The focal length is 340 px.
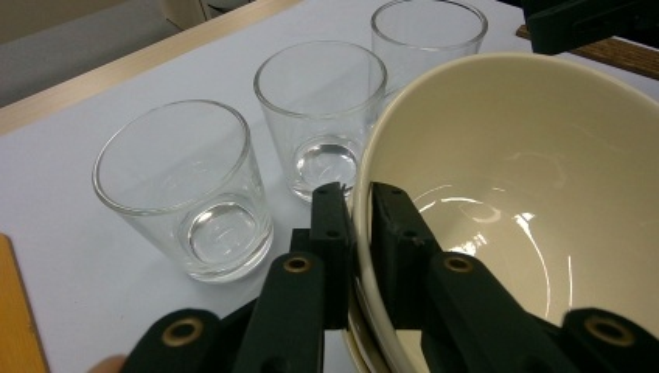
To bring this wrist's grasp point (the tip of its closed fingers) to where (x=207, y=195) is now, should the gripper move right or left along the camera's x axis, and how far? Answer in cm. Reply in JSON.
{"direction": "left", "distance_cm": 6.0}

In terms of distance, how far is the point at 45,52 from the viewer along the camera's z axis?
182.3 cm

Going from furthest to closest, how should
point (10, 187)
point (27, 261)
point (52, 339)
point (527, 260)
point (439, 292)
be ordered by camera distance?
point (10, 187) → point (27, 261) → point (52, 339) → point (527, 260) → point (439, 292)

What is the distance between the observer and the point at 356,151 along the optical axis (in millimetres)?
196

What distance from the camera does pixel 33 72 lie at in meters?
1.705

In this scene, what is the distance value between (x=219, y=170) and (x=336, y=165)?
7.4 centimetres

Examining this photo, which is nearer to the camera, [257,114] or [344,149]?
[344,149]

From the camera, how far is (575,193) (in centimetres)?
12.3

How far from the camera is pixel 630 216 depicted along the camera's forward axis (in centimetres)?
10.6

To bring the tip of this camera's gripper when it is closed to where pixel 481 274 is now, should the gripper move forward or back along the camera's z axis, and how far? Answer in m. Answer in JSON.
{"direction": "back", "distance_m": 0.052}

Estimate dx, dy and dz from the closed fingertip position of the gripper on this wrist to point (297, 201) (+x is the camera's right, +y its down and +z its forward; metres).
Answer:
(-0.032, 0.003, 0.127)

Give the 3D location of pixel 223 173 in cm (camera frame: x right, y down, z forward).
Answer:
(-6.8, -0.9, 21.6)

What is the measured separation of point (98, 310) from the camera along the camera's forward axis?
199 millimetres

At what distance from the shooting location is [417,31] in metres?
0.255

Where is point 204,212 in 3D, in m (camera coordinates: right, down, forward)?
(-0.054, 0.011, 0.146)

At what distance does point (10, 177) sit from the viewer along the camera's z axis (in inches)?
10.82

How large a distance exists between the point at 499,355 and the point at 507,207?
11.4 cm

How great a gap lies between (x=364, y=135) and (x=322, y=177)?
4.0 cm

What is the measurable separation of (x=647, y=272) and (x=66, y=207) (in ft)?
1.083

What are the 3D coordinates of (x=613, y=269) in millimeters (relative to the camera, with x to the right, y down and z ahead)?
(96, 28, 112)

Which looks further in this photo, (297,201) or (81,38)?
(81,38)

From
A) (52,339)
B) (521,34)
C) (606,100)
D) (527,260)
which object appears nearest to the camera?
(606,100)

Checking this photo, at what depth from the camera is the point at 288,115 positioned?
170 mm

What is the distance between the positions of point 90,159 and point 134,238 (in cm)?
10.4

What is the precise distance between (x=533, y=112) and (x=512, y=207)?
0.153 ft

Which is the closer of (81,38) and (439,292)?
(439,292)

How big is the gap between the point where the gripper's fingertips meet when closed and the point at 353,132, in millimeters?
78
